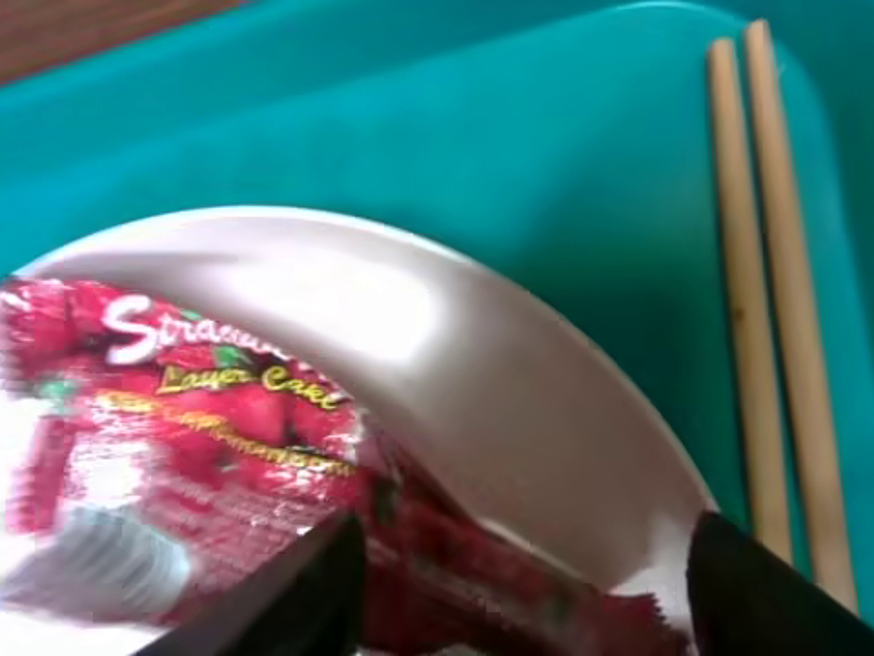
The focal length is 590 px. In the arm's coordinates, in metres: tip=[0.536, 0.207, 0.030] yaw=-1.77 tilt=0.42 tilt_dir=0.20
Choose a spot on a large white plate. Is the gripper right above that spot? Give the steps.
Large white plate: pixel (539, 436)
Where the gripper would land: (537, 512)
Offset right in the image ~ 0.000 m
Offset up in the image ~ 0.013 m
Image right, in the arm's axes = (cos(yaw), sin(yaw)) = (cos(-1.77), sin(-1.77)) = (-0.198, -0.980)
Image up, in the arm's axes = (-sin(yaw), cos(yaw)) = (0.980, -0.198)
Move = offset right * image right + offset up * image up = 0.000 * (-0.198, -0.980) + 0.013 * (0.980, -0.198) = (0.013, -0.003) m
Target = tip + move = (0.536, 0.207) + (0.013, -0.003) = (0.549, 0.204) m
Length of the move = sqrt(0.013**2 + (-0.003)**2) = 0.013 m
Lined up (within 0.02 m)? 0.013 < 0.02, so yes
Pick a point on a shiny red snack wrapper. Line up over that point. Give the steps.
Shiny red snack wrapper: pixel (208, 447)
Where the gripper would land: (537, 512)
Offset right in the image ~ -0.061 m
Offset up in the image ~ 0.011 m
Image right, in the arm's axes = (cos(yaw), sin(yaw)) = (cos(-1.77), sin(-1.77)) = (-0.198, -0.980)
Image up, in the arm's axes = (-sin(yaw), cos(yaw)) = (0.980, -0.198)
Move = offset right * image right + offset up * image up = -0.061 * (-0.198, -0.980) + 0.011 * (0.980, -0.198) = (0.023, 0.058) m
Target = tip + move = (0.536, 0.207) + (0.023, 0.058) = (0.559, 0.265) m
Length of the move = sqrt(0.023**2 + 0.058**2) = 0.062 m
Lined up before moving (within 0.02 m)? 0.062 >= 0.02, so no
